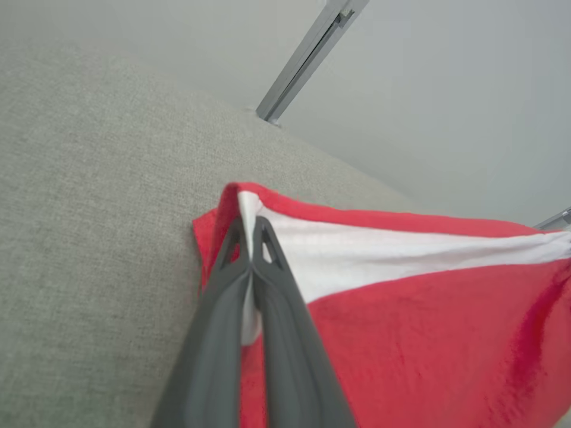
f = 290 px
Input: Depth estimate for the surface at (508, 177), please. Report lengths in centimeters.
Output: 92.7 cm.
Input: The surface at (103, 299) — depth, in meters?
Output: Depth: 0.125 m.
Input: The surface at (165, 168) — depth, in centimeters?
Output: Maybe 19.4 cm.
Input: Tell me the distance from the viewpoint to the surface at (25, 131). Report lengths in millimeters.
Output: 148 mm from the camera.
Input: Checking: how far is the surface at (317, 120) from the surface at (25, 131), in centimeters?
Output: approx 62.7 cm
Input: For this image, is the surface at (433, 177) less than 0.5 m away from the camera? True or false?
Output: false
